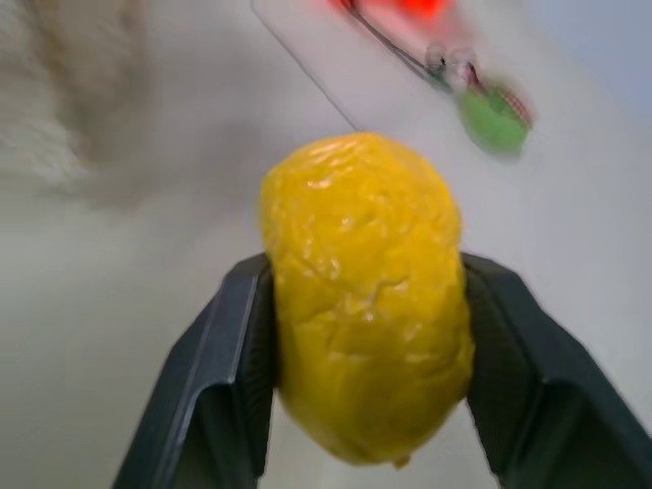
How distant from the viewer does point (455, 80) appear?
0.285 metres

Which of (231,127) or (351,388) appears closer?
(351,388)

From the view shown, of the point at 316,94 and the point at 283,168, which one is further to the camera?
the point at 316,94

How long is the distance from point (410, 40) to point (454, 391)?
0.300 meters

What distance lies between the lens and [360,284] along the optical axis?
6.9cm

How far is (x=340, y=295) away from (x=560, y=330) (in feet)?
0.118

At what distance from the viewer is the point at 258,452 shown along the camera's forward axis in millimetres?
68

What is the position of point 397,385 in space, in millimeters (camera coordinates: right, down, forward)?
(13, 23, 67)

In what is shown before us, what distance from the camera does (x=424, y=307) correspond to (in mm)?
69

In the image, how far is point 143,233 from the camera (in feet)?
0.427

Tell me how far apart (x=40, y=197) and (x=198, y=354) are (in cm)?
9.6

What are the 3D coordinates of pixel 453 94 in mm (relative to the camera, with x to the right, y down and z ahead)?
(94, -107, 286)

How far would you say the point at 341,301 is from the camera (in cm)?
6.9

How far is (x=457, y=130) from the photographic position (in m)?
0.268

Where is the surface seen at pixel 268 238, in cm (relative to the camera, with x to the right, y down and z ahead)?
(-1.1, -0.1, 8.3)

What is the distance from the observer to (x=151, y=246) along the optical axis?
0.129 metres

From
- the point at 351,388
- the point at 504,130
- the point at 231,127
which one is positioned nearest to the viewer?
the point at 351,388

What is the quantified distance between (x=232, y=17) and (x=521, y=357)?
0.748ft

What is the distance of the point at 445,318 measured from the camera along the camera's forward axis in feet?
0.231

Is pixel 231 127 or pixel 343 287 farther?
pixel 231 127

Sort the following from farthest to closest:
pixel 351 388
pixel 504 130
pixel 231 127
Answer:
1. pixel 504 130
2. pixel 231 127
3. pixel 351 388
